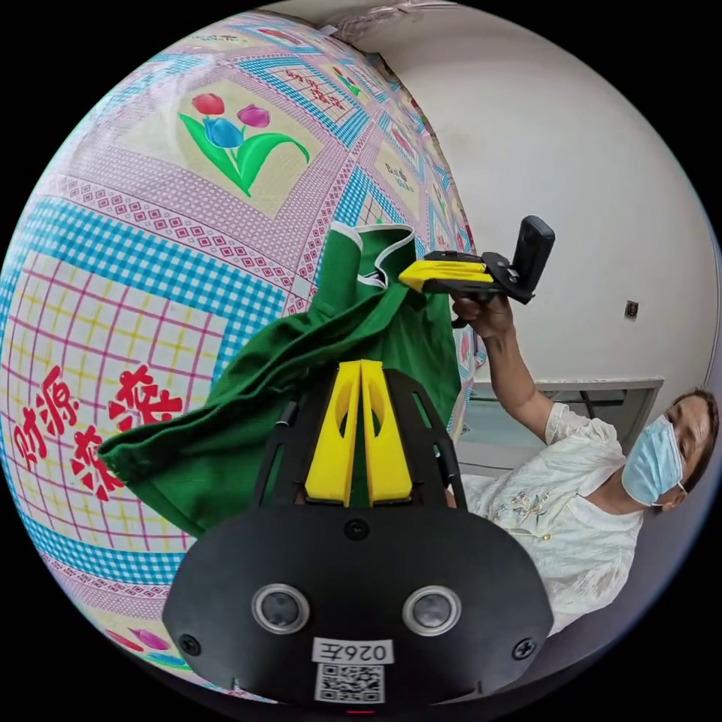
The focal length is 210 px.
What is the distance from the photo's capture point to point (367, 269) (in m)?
0.289

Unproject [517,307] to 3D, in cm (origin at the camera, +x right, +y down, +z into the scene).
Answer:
(100.4, -39.8, 115.3)

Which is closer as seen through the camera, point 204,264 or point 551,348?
point 204,264

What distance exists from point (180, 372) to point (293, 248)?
0.531 feet

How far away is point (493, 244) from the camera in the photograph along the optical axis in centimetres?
102.6

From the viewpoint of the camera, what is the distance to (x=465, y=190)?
2.990 ft

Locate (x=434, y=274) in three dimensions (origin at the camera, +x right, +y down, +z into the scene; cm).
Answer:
(7.7, -10.4, 21.6)

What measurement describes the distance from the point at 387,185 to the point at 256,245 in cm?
38.7

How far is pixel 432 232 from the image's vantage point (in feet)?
1.857

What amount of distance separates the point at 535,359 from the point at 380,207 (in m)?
1.556

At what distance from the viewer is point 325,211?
9.07 inches

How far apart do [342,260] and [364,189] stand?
9.40 inches

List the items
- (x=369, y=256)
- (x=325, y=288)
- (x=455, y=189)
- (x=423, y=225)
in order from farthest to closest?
(x=455, y=189) → (x=423, y=225) → (x=369, y=256) → (x=325, y=288)

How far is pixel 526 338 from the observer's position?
1.228 m

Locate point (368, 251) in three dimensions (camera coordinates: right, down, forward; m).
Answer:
(0.004, -0.175, 0.292)

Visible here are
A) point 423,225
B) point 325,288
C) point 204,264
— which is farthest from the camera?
point 423,225

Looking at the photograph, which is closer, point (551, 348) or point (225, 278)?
point (225, 278)

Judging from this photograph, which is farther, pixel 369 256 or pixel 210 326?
pixel 369 256

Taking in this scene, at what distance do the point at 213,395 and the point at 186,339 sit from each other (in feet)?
0.153

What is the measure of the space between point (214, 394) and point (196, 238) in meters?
0.126

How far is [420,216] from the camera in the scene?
1.663ft

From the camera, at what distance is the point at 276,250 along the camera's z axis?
0.180m

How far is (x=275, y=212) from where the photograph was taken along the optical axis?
0.174 meters
